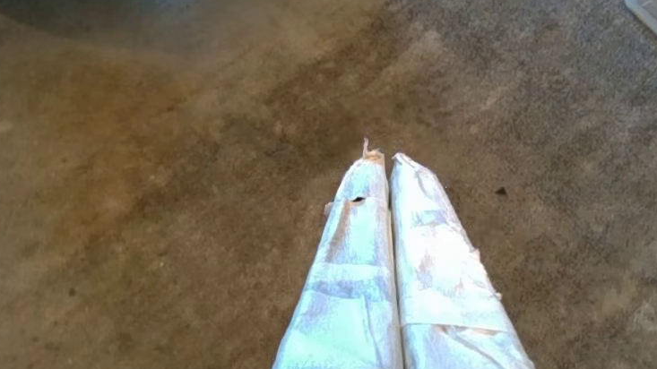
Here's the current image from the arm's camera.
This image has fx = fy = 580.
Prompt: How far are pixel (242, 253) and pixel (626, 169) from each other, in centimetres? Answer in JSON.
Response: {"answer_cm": 51.0}

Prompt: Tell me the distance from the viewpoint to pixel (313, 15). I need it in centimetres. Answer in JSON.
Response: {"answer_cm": 85.1}

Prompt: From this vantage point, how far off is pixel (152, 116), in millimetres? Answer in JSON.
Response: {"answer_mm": 784}

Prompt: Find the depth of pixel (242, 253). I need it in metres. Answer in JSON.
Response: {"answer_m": 0.711}

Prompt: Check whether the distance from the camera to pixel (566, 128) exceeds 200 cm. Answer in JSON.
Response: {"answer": false}

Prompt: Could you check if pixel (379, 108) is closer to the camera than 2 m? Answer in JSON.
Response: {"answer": true}

